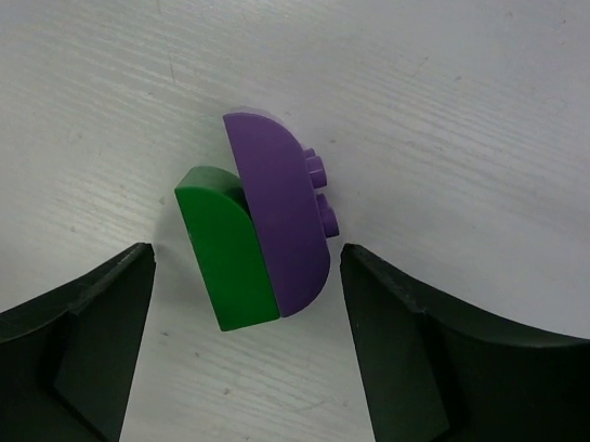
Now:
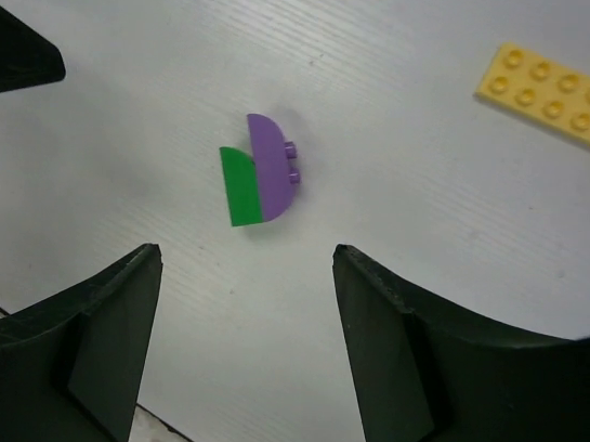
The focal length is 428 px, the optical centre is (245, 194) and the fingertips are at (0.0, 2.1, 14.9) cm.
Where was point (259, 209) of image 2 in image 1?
[270, 296]
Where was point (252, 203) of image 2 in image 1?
[255, 286]
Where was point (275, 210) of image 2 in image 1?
[301, 295]
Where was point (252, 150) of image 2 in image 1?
[240, 177]
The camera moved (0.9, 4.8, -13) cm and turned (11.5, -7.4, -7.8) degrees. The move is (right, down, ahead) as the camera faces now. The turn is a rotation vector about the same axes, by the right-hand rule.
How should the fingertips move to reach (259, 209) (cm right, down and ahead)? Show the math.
In image 1: (270, 296)
Lens distortion: small
Without the rotation = (270, 296) rotated by (-11.5, 7.4, 7.8) degrees = (308, 402)
Disparity in y = 402 − 209 = 193 px
Pixels from centre = 402 − 194 = 208 px
Depth = (focal length × move down − pixels from centre × move ahead) / disparity = (428 × 4.8 − 208 × (-13)) / 193 = (2054.4 − (-2704)) / 193 = 4758.4 / 193 = 24.7 cm
Right of the camera = (x − centre x) × depth / focal length = (259 − 245) × 24.7 / 428 = 0.8 cm
Down from the camera = (y − centre y) × depth / focal length = (209 − 194) × 24.7 / 428 = 0.9 cm
Offset = (right, down, depth) − fingertips = (0.8, 0.9, 24.7) − (0.0, 2.1, 14.9) = (0.8, -1.2, 9.8) cm
Would closing now pinch that exact spot? no
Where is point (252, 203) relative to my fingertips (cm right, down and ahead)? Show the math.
In image 1: (255, 286)
Lens distortion: small
Without the rotation = (255, 286) rotated by (-11.5, 7.4, 7.8) degrees = (294, 387)
Disparity in y = 387 − 203 = 184 px
Pixels from centre = 387 − 194 = 193 px
Depth = (focal length × move down − pixels from centre × move ahead) / disparity = (428 × 4.8 − 193 × (-13)) / 184 = (2054.4 − (-2509)) / 184 = 4563.4 / 184 = 24.8 cm
Right of the camera = (x − centre x) × depth / focal length = (252 − 245) × 24.8 / 428 = 0.4 cm
Down from the camera = (y − centre y) × depth / focal length = (203 − 194) × 24.8 / 428 = 0.5 cm
Offset = (right, down, depth) − fingertips = (0.4, 0.5, 24.8) − (0.0, 2.1, 14.9) = (0.4, -1.6, 9.9) cm
Would closing now pinch that exact spot? no
